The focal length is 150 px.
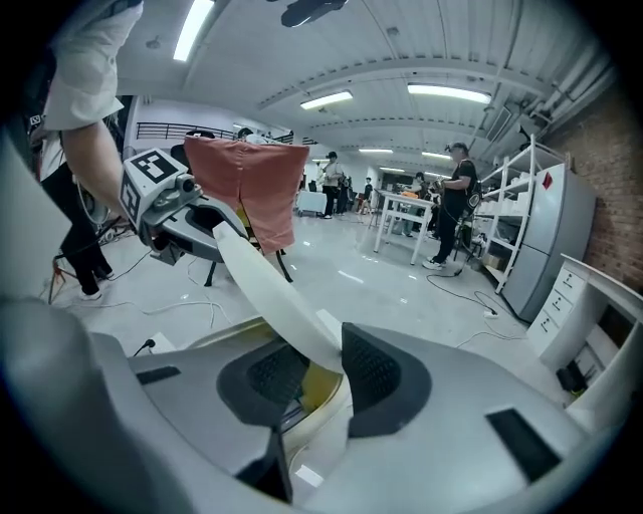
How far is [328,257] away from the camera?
168.9cm

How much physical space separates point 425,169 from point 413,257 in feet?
17.092

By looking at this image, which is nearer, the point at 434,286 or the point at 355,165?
the point at 434,286

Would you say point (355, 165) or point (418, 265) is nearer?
point (418, 265)

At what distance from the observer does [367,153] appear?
16.482 feet

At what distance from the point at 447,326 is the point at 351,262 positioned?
107.4cm

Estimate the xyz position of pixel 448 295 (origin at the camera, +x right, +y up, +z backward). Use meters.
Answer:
(1.205, -0.435, -1.190)

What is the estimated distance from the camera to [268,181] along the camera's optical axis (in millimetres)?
716

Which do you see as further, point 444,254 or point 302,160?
point 444,254

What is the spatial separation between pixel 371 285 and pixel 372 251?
0.944m

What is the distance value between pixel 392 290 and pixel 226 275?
134.6cm

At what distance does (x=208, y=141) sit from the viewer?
1.598 ft

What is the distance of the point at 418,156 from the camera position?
4595mm

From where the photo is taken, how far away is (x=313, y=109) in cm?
322.5

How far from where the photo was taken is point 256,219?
2.591ft

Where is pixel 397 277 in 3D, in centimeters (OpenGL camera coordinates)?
(74.9, -27.3, -143.7)

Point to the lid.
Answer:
[261, 282]

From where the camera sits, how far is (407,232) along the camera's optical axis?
3.748m
